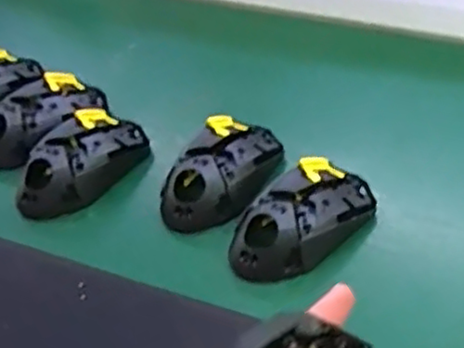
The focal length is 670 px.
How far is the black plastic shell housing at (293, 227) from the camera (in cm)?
48.3
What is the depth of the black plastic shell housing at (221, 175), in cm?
52.4
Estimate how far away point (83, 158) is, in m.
0.525
